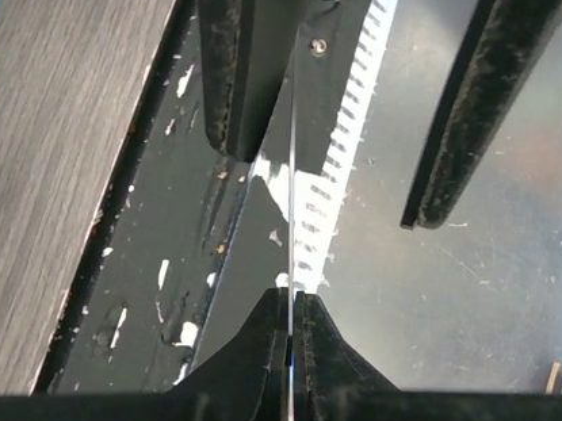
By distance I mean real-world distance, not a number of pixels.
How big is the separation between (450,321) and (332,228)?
13.9cm

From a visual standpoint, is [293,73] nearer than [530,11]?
No

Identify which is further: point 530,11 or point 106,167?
point 106,167

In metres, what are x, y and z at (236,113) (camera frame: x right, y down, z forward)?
(-0.006, -0.014, 0.085)

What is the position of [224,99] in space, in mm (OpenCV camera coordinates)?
(-8, -16, 85)

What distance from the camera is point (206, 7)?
0.078 m

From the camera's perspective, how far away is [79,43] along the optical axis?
0.852 feet

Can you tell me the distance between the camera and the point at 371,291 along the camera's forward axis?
14.64 inches

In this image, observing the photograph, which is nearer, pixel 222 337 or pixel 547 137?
pixel 222 337

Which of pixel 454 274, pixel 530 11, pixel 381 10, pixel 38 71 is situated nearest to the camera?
pixel 530 11

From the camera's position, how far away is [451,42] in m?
0.427

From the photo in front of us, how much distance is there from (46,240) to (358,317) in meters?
0.195

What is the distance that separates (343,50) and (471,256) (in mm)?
191

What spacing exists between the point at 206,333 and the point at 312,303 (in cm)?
17.9

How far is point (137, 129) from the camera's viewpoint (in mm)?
277

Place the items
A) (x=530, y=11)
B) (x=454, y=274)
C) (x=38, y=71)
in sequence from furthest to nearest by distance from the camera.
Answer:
(x=454, y=274)
(x=38, y=71)
(x=530, y=11)

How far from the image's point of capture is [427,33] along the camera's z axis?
409 millimetres

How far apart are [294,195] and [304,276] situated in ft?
0.156

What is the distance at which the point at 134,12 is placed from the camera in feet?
0.905

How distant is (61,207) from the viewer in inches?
10.01

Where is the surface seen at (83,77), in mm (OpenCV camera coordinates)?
(-87, -58, 261)

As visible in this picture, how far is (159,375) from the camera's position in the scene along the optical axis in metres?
0.281

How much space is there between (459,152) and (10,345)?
0.221 meters
